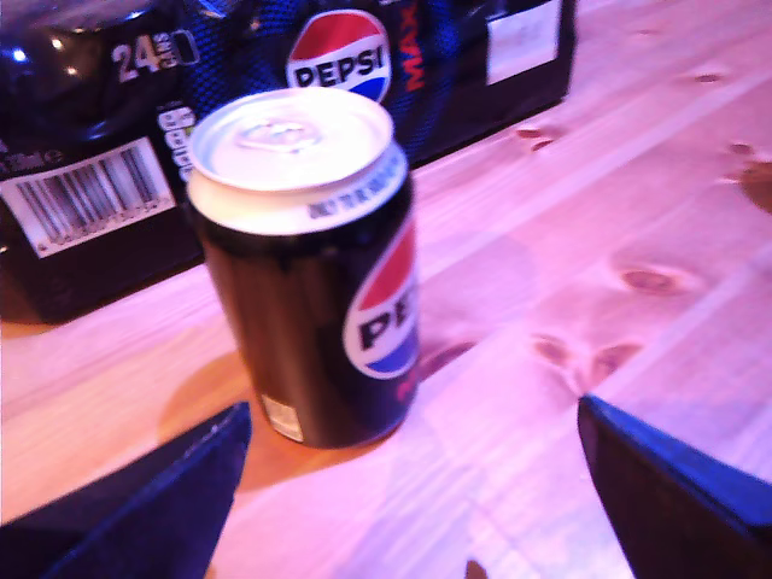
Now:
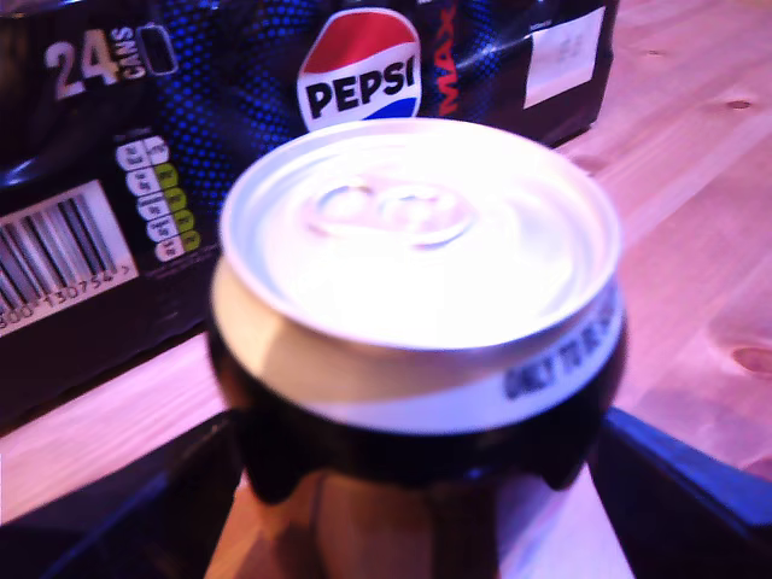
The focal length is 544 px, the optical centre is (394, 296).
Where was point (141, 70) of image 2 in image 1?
[174, 61]
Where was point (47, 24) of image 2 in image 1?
[114, 34]
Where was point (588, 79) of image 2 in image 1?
[551, 58]
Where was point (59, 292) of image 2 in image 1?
[122, 213]
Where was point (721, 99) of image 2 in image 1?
[693, 73]
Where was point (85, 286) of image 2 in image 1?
[139, 210]
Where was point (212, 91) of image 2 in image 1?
[224, 75]
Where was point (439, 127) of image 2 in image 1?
[321, 91]
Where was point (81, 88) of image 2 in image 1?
[135, 74]
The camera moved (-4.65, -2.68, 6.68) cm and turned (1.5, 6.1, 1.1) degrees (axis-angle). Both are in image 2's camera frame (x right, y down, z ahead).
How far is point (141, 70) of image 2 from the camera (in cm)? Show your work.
Match in image 1: (174, 61)
Lens distortion: small
With the camera's turn undone = (174, 61) rotated by (-1.5, -6.1, -1.1) degrees = (102, 71)
Parallax in x = 102 - 141 = -39 px
Pixels from centre = 102 - 394 = -292 px
Depth = (focal length · move right - pixels from centre · move ahead) / parallax = (544 · (-4.65) - (-292) · 6.68) / (-39) = (-2529.6 - (-1950.56)) / (-39) = -579.04 / (-39) = 14.8 cm
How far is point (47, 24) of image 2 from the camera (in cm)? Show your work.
Match in image 1: (114, 34)
Lens distortion: small
With the camera's turn undone = (114, 34) rotated by (-1.5, -6.1, -1.1) degrees = (35, 41)
Parallax in y = 41 - 24 = 17 px
Pixels from centre = 41 - 296 = -255 px
Depth = (focal length · move down - pixels from centre · move ahead) / parallax = (544 · (-2.68) - (-255) · 6.68) / 17 = (-1457.92 - (-1703.4)) / 17 = 245.48 / 17 = 14.4 cm
